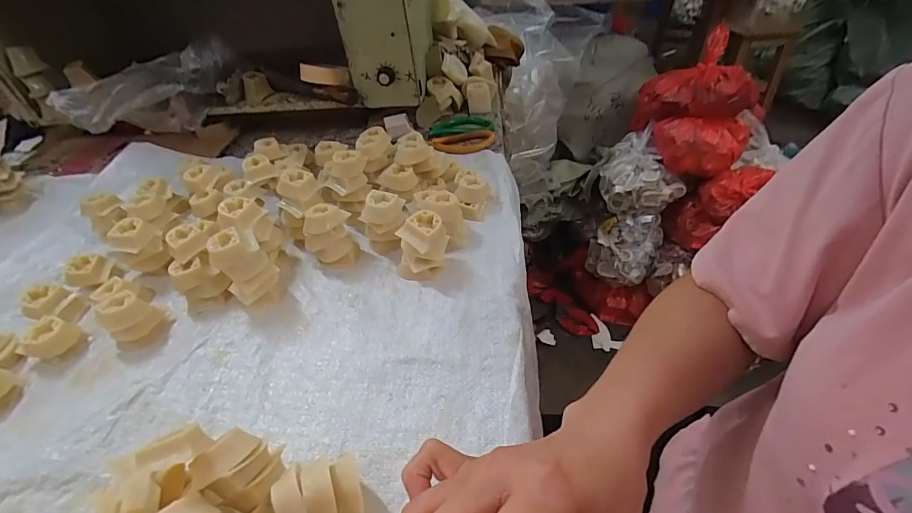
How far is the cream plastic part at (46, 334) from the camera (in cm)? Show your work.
Opposite edges: (23, 337), (82, 337)
Actual span ≈ 5.7 cm
Apparent span = 82 − 23 = 59 px
Focal length ≈ 430 px
Distance = focal length × actual span / apparent span = 430 × 5.7 / 59 = 41.5 cm
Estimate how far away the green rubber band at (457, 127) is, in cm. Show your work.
Opposite edges: (428, 130), (493, 122)
Actual span ≈ 10.5 cm
Apparent span = √((493 − 428)² + (130 − 122)²) = 65 px
Distance = focal length × actual span / apparent span = 430 × 10.5 / 65 = 69.5 cm
